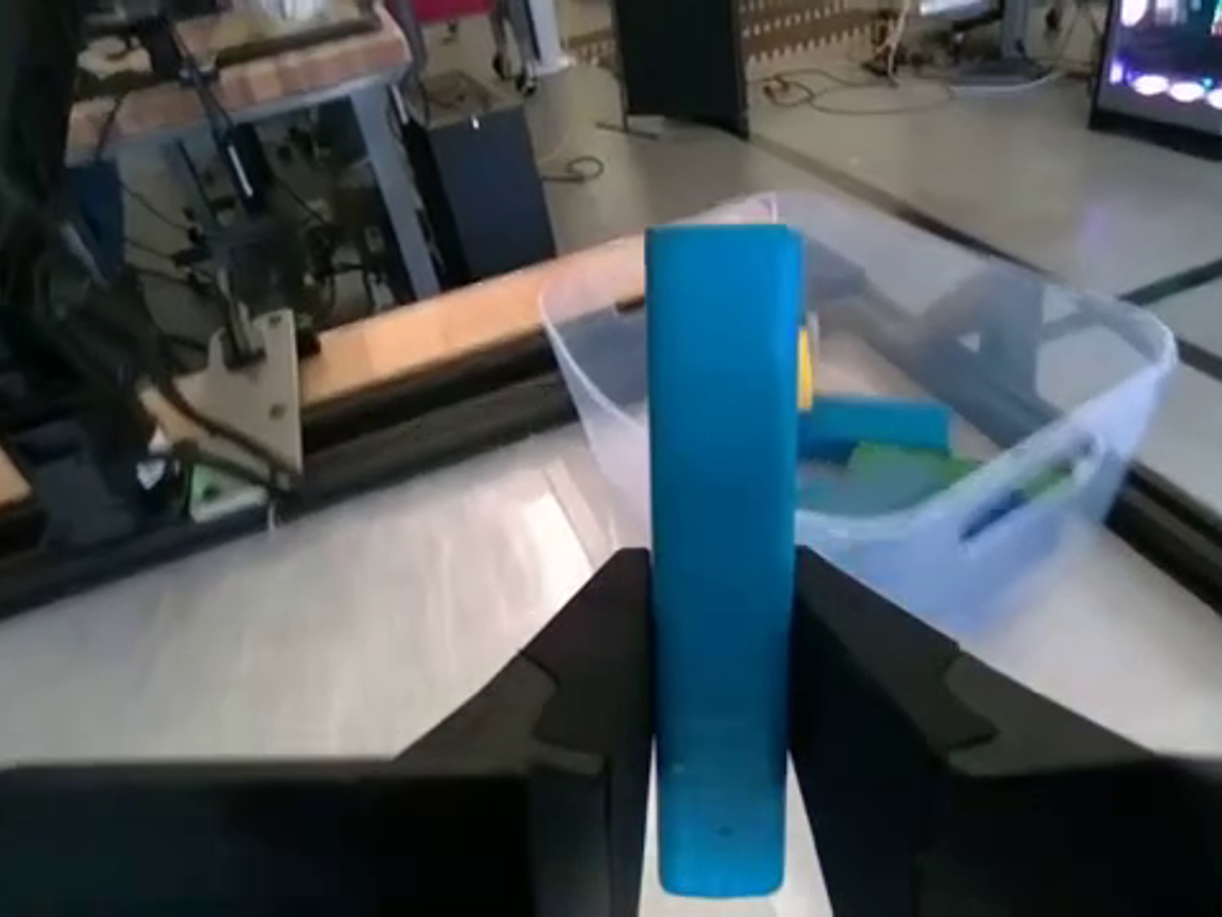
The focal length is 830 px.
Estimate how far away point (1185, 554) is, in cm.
26.5
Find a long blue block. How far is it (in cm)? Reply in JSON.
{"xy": [721, 268], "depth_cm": 8.0}
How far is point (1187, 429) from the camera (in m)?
1.48
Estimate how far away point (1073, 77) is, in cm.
299.3
